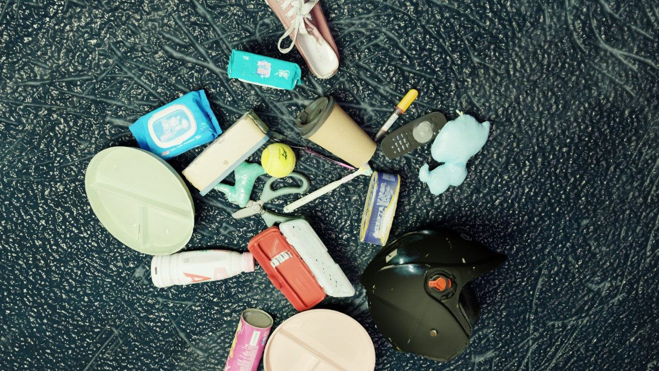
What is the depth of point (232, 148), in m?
0.843
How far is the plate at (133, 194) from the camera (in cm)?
88.5
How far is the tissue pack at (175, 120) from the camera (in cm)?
86.4
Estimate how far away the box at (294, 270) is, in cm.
95.2
